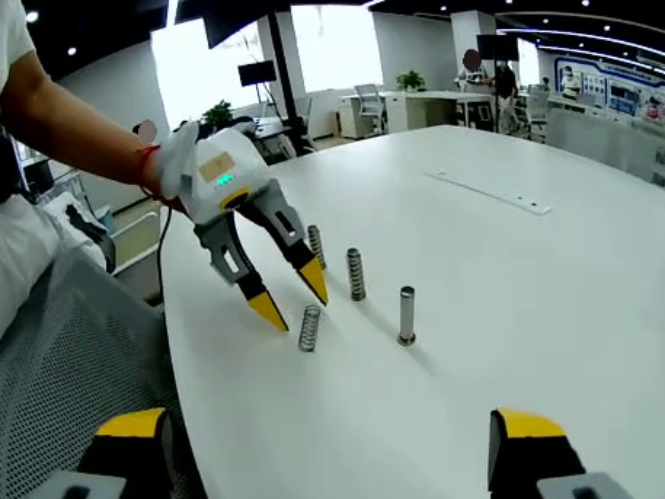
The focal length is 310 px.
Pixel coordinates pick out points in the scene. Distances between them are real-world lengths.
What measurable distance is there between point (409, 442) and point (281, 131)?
1.003 meters

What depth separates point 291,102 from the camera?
1072 millimetres

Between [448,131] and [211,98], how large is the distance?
4.114 meters

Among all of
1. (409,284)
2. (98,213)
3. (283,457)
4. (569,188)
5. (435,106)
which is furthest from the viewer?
(435,106)

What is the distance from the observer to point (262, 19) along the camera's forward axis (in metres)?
3.745

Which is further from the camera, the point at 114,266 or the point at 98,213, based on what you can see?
the point at 98,213

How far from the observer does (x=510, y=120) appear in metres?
3.922

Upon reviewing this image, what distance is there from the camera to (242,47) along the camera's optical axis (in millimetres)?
3840

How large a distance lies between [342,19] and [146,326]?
5787mm

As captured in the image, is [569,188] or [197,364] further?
[569,188]

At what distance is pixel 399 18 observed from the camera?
4633 millimetres

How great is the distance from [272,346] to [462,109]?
4.238 m

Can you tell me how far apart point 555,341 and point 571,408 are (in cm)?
7.4

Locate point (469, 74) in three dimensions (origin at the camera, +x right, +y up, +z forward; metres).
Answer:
(2.019, 2.648, 3.722)

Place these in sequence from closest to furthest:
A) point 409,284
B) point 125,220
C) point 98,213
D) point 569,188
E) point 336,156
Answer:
point 409,284 → point 569,188 → point 336,156 → point 98,213 → point 125,220

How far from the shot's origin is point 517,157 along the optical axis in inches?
28.48

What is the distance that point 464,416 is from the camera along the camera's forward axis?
18.9 cm

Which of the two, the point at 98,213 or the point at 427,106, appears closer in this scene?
the point at 98,213

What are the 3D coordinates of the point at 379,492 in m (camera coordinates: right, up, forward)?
(0.031, -0.156, 0.151)

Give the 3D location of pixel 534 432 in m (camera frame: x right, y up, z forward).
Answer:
(0.065, -0.057, 0.069)

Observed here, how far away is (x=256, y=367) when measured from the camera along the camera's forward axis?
0.263m

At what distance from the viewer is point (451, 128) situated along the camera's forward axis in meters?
1.151

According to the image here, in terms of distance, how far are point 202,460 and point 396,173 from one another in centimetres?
65.3
